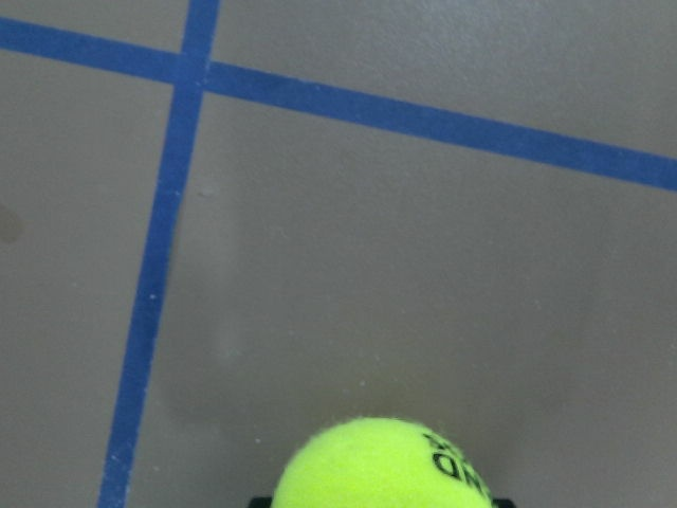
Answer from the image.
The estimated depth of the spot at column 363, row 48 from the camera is 6.2 inches.
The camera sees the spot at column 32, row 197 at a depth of 6.6 inches.
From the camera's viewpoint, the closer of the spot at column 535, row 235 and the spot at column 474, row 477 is the spot at column 474, row 477.
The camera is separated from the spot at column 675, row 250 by 6.3 inches.
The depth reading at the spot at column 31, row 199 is 6.6 inches.
